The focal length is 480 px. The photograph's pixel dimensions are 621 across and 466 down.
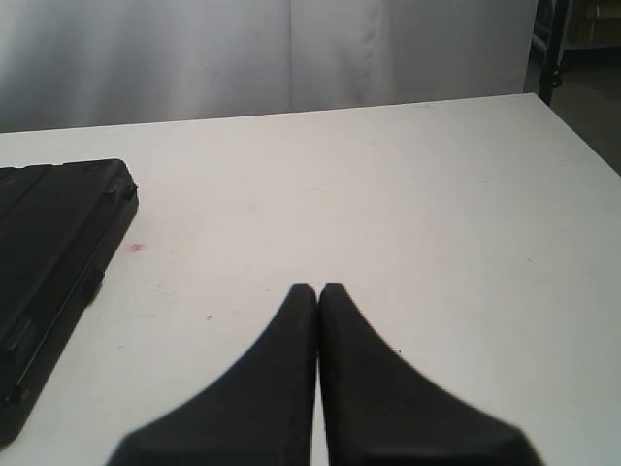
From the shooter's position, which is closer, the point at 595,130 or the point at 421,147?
the point at 421,147

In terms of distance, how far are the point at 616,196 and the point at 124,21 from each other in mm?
731

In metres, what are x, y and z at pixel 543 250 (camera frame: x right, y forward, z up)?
(0.195, 0.401, -0.031)

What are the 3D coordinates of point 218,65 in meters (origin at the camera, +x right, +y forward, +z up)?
(-0.150, 0.798, 0.245)

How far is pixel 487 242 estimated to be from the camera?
0.42 meters

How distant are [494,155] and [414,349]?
29.3 cm

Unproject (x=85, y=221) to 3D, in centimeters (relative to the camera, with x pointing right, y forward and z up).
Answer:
(-18.2, 39.1, -0.7)

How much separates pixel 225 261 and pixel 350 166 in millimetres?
197

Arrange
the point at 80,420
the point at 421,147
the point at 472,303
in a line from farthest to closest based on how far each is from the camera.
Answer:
the point at 421,147
the point at 472,303
the point at 80,420

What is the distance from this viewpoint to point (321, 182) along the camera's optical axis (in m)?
0.52

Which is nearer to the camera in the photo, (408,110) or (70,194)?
(70,194)

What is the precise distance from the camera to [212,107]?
2.738 ft

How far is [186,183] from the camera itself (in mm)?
538

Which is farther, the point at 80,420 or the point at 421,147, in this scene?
the point at 421,147

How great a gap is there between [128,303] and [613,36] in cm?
321.9

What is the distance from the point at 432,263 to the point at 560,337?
10.7 centimetres

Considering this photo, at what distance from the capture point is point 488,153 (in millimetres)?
541

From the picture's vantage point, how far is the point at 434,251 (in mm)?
410

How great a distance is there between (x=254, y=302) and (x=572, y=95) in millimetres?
2649

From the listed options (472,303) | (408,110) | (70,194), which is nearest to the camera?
(472,303)

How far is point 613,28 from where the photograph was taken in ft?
8.97

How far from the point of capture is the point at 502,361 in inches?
12.45

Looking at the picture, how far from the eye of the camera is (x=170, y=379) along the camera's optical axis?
12.77 inches
